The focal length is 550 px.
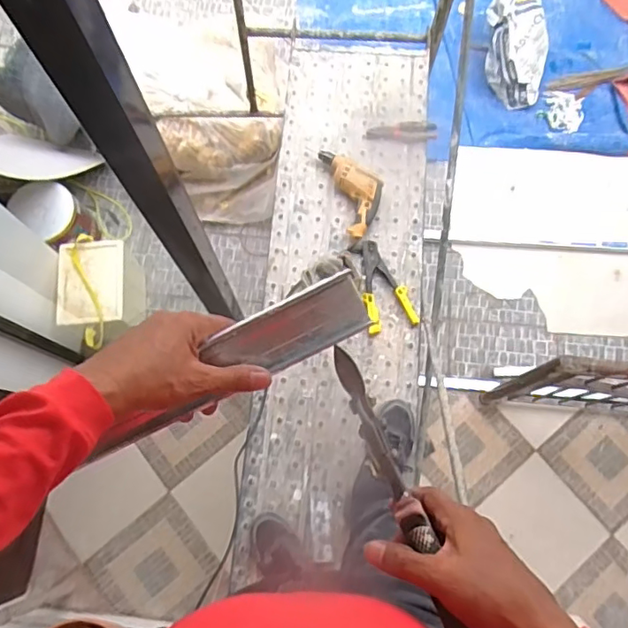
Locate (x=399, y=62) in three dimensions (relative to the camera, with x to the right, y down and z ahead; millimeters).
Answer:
(264, -779, 1689)

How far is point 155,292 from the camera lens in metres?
2.500

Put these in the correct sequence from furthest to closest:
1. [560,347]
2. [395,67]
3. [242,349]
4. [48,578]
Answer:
[560,347] > [48,578] > [395,67] > [242,349]

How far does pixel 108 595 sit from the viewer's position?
6.935 ft

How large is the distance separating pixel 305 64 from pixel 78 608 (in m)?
2.129

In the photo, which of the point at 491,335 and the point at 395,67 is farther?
the point at 491,335

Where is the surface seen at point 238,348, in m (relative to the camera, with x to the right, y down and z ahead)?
(-0.062, 0.028, 0.447)

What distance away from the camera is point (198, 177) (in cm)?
240.3

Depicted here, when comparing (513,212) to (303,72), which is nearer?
(303,72)

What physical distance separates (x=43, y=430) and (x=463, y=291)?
228.3 centimetres

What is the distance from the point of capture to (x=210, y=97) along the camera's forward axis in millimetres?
2388

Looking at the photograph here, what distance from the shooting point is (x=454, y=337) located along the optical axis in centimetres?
240.8

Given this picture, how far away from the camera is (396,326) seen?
145.2cm

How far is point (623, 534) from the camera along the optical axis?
2.201 m

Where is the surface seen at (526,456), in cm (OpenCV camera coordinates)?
(88.0, 59.1, 225.6)

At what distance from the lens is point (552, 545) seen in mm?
2160

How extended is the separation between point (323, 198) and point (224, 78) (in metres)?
1.223

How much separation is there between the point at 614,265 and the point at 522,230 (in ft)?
1.387

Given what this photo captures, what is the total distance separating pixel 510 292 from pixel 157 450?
1680mm

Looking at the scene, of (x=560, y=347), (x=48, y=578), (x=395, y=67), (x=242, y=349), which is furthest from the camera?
(x=560, y=347)

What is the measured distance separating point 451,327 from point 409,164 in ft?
3.394

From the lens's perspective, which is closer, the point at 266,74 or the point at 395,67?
the point at 395,67

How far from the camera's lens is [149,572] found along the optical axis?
2.162 metres
